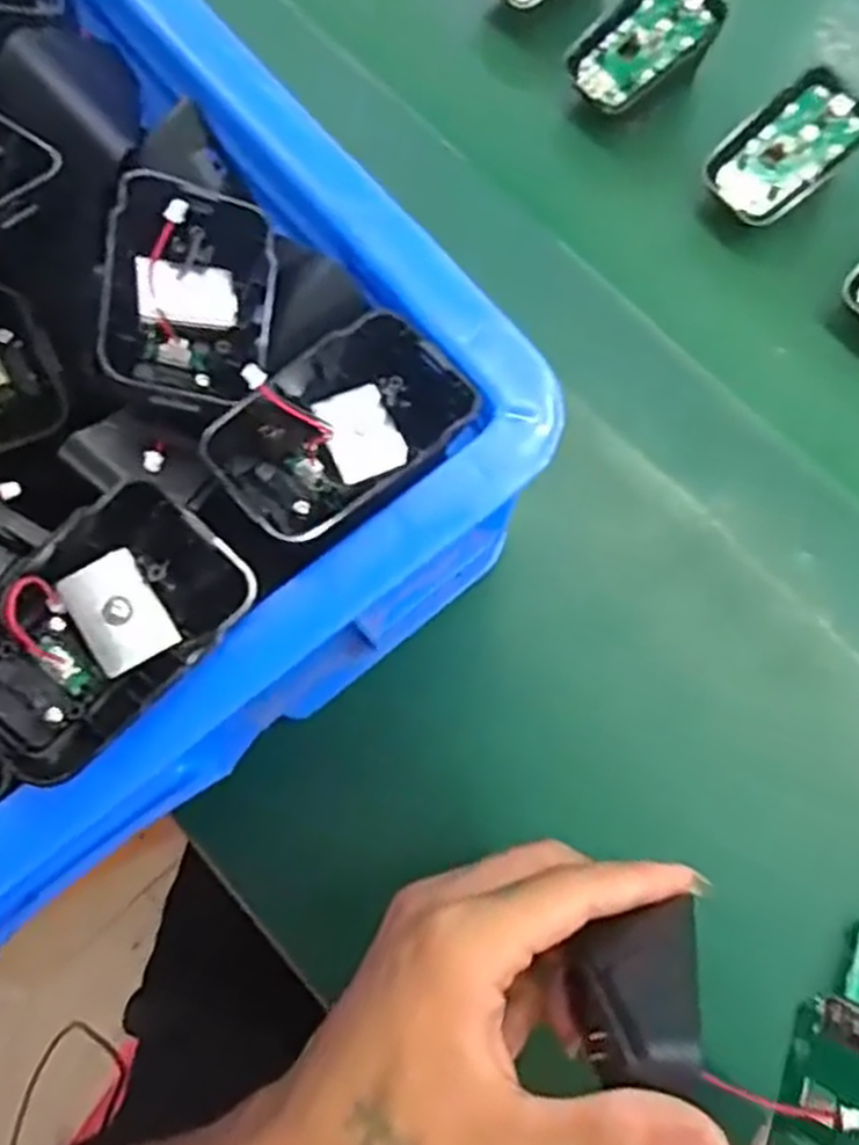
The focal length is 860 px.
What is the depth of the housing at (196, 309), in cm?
24.5
